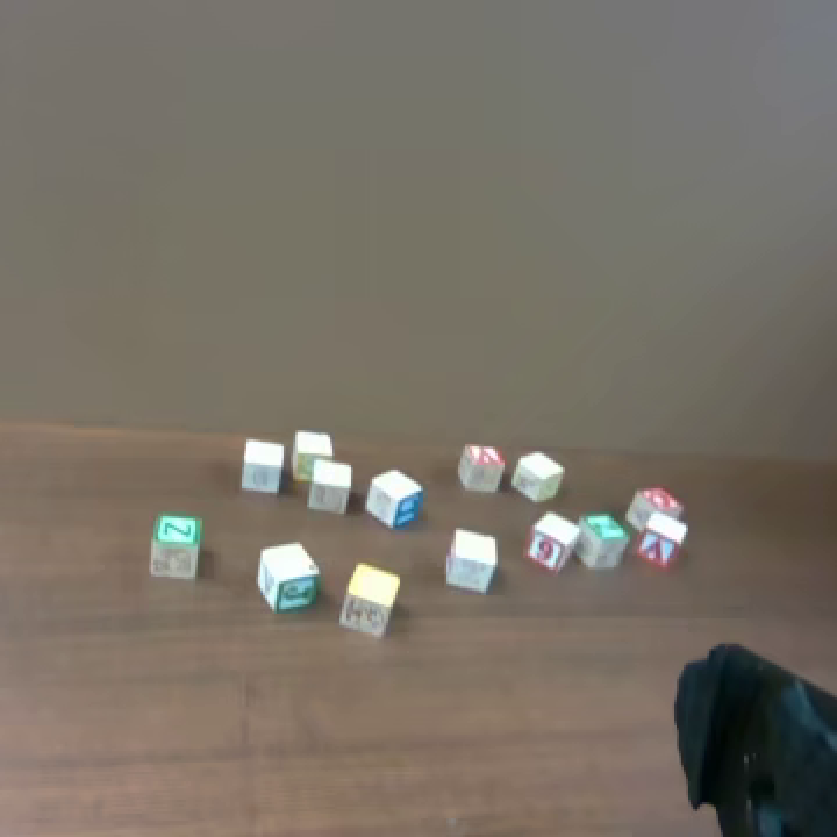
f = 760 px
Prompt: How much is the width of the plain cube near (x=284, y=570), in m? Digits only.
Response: 0.039

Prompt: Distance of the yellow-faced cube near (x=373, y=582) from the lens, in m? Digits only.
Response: 0.495

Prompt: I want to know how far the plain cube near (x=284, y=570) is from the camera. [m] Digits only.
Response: 0.494

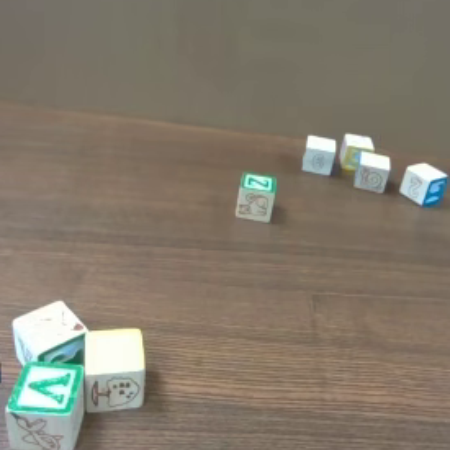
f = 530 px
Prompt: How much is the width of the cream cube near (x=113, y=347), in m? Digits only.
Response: 0.029

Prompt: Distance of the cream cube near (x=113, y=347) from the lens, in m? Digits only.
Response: 0.280

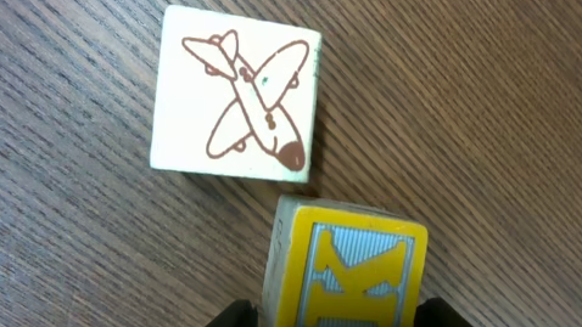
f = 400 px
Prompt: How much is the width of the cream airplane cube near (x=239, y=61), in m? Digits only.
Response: 0.029

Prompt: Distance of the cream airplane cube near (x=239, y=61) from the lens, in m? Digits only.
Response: 0.074

